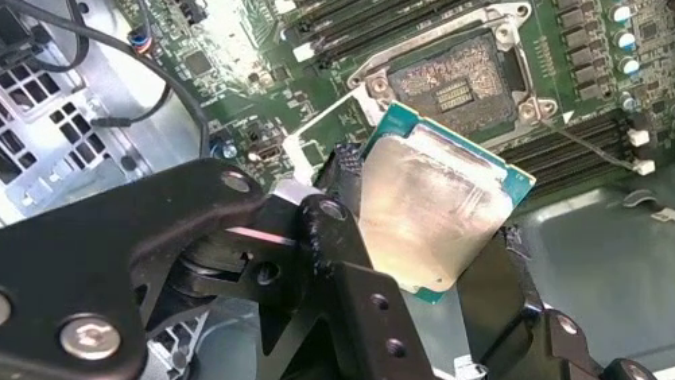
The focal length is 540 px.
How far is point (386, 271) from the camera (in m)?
0.157
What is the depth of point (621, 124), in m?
0.295
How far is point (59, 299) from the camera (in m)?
0.063
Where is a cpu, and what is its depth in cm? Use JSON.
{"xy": [438, 213], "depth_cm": 14.5}
